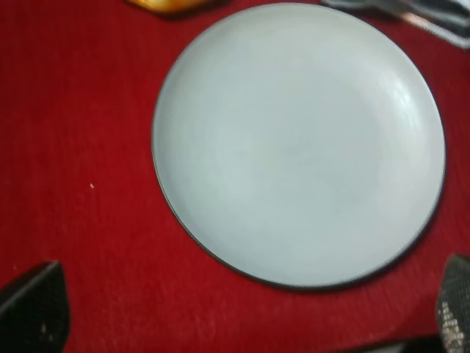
Input: Can I get the width of the grey plate?
Output: Just about 223 millimeters.
Input: Give me the range from the camera to the grey plate.
Output: The depth is 351 millimeters.
